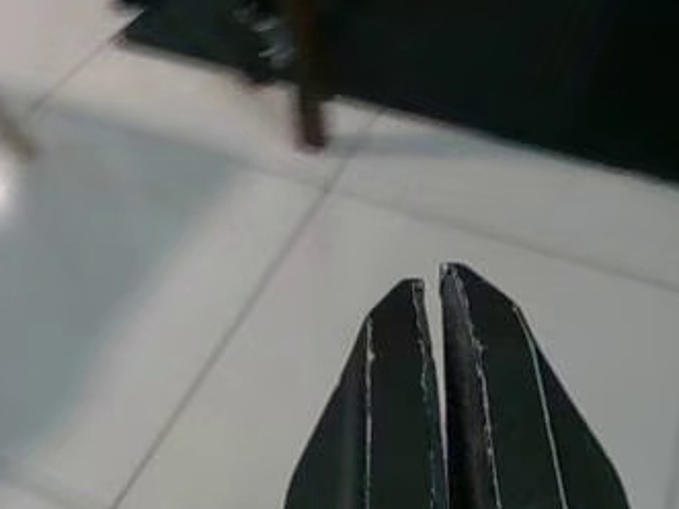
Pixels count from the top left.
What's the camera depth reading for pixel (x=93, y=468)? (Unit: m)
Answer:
0.937 m.
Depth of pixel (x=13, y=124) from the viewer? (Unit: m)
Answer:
1.243 m.
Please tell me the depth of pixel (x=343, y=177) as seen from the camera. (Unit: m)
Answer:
1.211 m.
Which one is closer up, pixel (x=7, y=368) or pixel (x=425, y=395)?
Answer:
Pixel (x=425, y=395).
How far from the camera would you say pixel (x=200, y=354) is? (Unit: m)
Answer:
1.022 m.
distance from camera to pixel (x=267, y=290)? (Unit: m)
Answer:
1.078 m.
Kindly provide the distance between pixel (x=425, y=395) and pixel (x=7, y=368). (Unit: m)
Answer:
1.035 m.
